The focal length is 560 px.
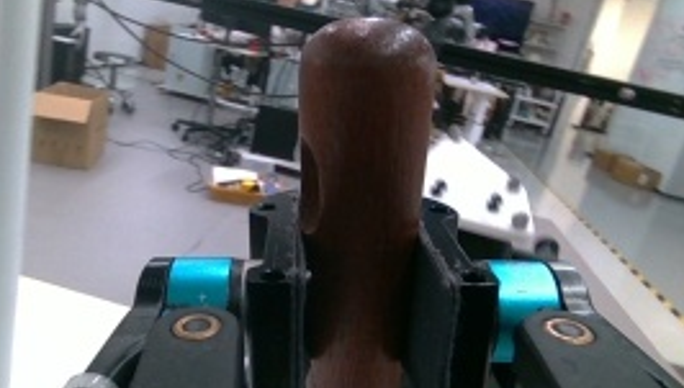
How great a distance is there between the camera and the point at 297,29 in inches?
40.68

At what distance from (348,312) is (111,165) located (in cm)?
319.2

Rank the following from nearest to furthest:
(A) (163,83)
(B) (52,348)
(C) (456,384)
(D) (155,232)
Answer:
(C) (456,384) → (B) (52,348) → (D) (155,232) → (A) (163,83)

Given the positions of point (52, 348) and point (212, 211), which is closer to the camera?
point (52, 348)

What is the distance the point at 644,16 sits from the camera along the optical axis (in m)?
5.130

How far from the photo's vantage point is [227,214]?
2730 millimetres

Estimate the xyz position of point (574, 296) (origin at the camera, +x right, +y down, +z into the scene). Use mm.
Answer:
(33, 15, 82)

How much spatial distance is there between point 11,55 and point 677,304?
349.4cm

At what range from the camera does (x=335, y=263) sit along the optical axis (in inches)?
3.52

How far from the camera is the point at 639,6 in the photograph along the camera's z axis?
5.125m

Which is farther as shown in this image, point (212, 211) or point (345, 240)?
point (212, 211)

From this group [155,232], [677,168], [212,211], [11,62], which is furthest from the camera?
[677,168]

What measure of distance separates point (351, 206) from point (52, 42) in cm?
375.7

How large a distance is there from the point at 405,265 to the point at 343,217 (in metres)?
0.013

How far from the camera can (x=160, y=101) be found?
4.460 m

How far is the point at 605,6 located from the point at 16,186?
225.28 inches

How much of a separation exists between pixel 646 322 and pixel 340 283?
3154mm

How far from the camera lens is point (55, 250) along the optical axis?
1.979 meters

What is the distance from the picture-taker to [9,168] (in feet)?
0.856

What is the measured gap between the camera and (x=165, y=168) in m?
3.155

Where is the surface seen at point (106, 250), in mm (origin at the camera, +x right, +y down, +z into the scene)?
(-909, 218, 2076)

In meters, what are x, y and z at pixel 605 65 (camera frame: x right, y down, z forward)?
(2.354, -1.151, 5.267)

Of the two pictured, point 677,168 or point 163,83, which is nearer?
point 163,83
